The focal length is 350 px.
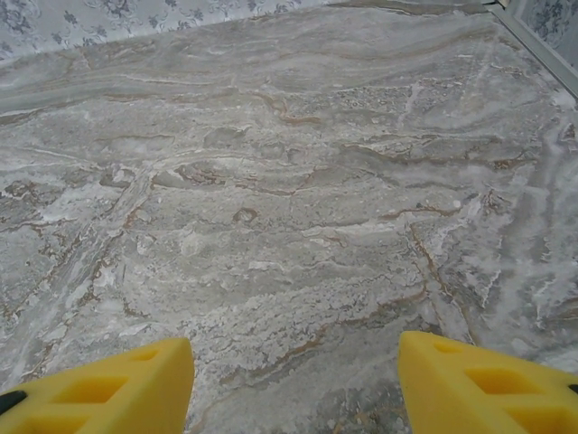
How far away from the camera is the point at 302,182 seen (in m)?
0.23

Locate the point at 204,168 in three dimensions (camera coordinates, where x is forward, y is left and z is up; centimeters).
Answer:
(24.4, 5.9, 3.4)

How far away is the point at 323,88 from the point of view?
11.16 inches

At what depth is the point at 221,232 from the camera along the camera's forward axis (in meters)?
0.21

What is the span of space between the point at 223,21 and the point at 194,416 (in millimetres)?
409

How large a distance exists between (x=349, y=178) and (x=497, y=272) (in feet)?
0.32

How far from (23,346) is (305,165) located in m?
0.19

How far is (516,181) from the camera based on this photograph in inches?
8.14

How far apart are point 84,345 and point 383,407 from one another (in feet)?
0.49

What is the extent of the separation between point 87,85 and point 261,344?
0.30 metres

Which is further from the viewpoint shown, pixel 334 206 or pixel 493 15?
pixel 493 15

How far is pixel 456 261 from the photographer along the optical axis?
0.595 ft

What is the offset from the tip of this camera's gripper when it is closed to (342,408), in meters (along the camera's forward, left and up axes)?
(0.055, -0.021, -0.045)

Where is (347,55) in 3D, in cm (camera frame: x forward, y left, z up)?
(30.8, -5.0, 14.2)

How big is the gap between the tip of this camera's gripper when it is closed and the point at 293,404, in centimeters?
7.4

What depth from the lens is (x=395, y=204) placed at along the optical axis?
0.681ft

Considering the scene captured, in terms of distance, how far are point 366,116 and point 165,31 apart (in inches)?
11.61

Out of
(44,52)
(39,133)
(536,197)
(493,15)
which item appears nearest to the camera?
(536,197)

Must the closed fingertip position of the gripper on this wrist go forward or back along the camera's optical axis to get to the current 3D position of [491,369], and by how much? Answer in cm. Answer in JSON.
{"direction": "back", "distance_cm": 2.3}

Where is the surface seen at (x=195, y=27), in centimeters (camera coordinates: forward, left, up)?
(37.6, 10.2, 20.4)

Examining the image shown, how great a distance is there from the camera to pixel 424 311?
168 mm

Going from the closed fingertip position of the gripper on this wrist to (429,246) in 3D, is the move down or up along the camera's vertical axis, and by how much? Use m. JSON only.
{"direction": "up", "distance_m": 0.020}

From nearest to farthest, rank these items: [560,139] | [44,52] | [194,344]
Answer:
[194,344] < [560,139] < [44,52]

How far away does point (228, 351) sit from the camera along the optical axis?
0.552ft

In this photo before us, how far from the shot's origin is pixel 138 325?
0.18 meters

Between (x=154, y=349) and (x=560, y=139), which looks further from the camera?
(x=560, y=139)
